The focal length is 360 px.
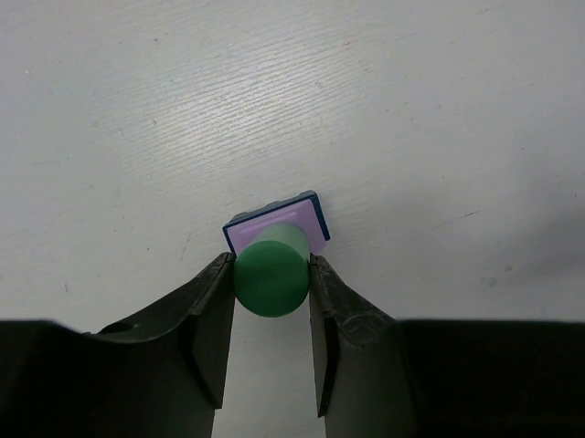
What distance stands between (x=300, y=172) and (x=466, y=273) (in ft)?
0.480

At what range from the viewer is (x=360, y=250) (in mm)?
264

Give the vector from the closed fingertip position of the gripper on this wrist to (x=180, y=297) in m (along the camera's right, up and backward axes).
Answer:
(-0.023, -0.003, 0.054)

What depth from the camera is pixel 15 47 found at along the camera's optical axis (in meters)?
0.238

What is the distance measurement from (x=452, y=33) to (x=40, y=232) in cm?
32.2

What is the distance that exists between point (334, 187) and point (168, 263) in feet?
0.433

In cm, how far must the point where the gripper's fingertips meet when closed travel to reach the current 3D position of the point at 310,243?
6.4

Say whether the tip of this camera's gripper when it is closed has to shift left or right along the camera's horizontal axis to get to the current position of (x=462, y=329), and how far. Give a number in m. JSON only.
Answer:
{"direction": "right", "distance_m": 0.022}

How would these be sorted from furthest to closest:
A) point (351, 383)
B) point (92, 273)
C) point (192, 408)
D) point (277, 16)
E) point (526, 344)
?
point (92, 273)
point (277, 16)
point (192, 408)
point (351, 383)
point (526, 344)

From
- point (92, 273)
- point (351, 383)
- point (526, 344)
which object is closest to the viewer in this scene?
point (526, 344)

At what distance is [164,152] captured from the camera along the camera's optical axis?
0.250m

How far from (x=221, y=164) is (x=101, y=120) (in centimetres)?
8.8

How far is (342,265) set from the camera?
26.5 cm

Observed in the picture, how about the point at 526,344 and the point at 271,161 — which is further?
the point at 271,161

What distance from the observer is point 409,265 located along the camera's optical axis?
0.266 m

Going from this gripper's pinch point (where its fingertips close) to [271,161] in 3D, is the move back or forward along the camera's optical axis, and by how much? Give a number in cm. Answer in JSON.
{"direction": "forward", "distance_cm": 10.4}

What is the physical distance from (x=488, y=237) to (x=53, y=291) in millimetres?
325

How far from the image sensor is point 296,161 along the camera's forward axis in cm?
25.3

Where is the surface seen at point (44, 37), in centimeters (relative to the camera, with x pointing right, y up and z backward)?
(-16.1, 12.4, -23.7)

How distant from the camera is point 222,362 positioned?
0.118 m

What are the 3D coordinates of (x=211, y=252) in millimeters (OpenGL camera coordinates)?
(-54, -22, -262)

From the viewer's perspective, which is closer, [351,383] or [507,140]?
[351,383]

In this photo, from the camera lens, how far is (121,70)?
24.2cm

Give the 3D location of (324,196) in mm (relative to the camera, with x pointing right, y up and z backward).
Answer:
(28, 19, -258)

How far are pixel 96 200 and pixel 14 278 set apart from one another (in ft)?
0.285

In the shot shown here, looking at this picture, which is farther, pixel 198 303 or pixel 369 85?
pixel 369 85

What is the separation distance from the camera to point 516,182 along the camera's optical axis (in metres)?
0.259
